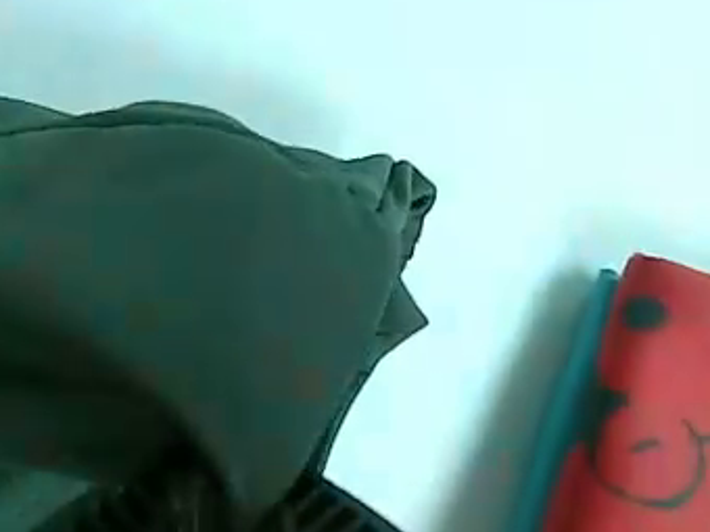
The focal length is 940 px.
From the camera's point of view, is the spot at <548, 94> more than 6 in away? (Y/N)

Y

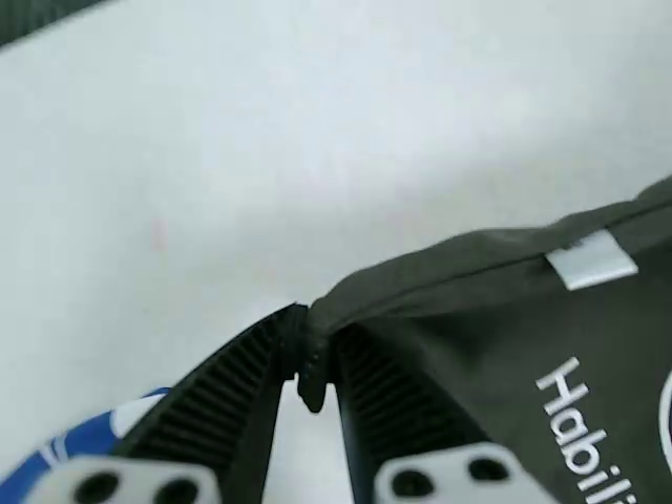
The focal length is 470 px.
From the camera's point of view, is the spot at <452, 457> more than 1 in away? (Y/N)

Y

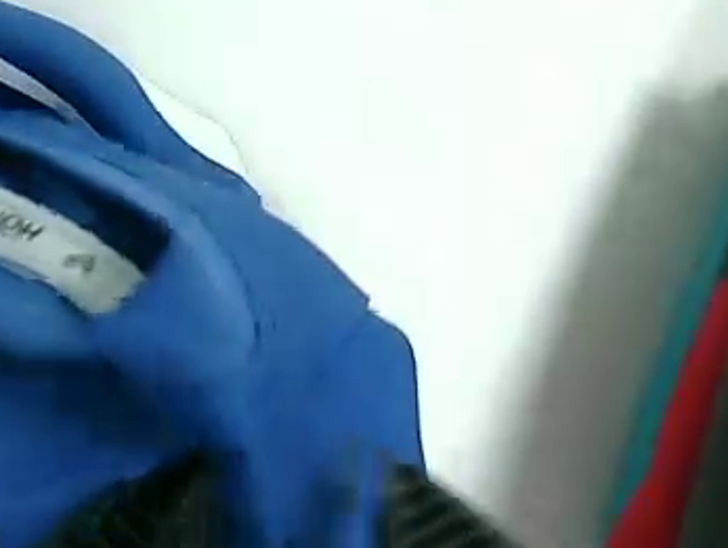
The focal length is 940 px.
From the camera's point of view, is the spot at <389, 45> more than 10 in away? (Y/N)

N

